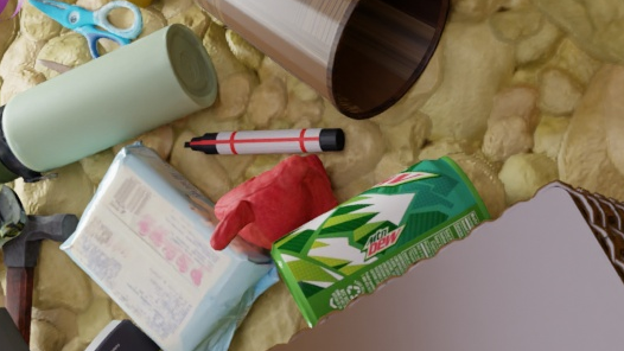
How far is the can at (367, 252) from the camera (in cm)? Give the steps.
Opposite edges: (286, 288), (470, 180)
Physical size ≈ 15.1 cm
Size in pixels = √((470 - 286)² + (288 - 180)²) = 213 px
Focal length ≈ 1090 px
Depth = focal length × physical size / size in pixels = 1090 × 15.1 / 213 = 77.3 cm
